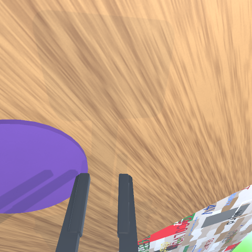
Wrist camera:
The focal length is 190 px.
does the coaster @ x=14, y=166 sit further than 8 cm away from the lens

Yes

Depth estimate for pixel x=199, y=36, please. Roughly is fine. Answer in a sentence.

The picture puts pixel x=199, y=36 at a depth of 10 cm.

Quick one: depth of pixel x=54, y=52? Roughly is fine. Answer in a sentence.

From the lens, pixel x=54, y=52 is about 9 cm away.

Determine whether pixel x=130, y=47 or pixel x=220, y=70 is closer to the camera. Answer in a sentence.

Depth-wise, of pixel x=130, y=47 and pixel x=220, y=70, the nearer is pixel x=130, y=47.

Could you check which is nearer to the camera, pixel x=189, y=11 or pixel x=219, y=124? Answer in a sentence.

For pixel x=189, y=11 versus pixel x=219, y=124, closer to the camera is pixel x=189, y=11.

i need the depth for pixel x=177, y=91
Roughly is fine. Answer in a sentence.

Judging by eye, pixel x=177, y=91 is 12 cm from the camera.

